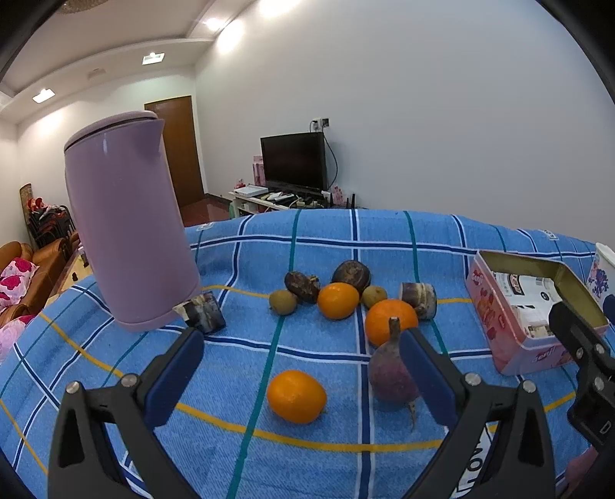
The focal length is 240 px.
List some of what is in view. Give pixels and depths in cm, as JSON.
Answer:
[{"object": "tall lilac kettle", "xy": [127, 227], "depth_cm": 18.0}, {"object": "orange", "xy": [296, 395], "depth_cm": 12.8}, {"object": "purple beet", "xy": [389, 374], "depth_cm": 12.9}]

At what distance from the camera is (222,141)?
295.1cm

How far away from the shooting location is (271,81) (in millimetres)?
1767

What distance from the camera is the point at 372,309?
195 millimetres

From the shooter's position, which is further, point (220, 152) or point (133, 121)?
point (220, 152)

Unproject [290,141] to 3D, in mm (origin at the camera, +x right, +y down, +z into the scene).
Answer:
(-77, -976, 1718)

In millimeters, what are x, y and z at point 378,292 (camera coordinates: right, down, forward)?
(79, 30, 227)

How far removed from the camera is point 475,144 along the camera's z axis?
85.2 centimetres

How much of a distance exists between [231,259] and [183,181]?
13.956ft

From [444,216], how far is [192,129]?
4.506 meters

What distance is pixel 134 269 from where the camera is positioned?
0.195 metres

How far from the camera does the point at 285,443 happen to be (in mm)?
120

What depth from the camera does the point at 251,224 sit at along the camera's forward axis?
328 mm

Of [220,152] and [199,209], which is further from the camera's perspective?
[199,209]

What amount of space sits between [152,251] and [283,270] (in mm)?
156

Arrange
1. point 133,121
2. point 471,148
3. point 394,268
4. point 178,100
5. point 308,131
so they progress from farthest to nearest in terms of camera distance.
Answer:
point 178,100
point 308,131
point 471,148
point 394,268
point 133,121

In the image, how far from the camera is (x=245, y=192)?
6.944 ft

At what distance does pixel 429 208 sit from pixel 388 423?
4.543 ft
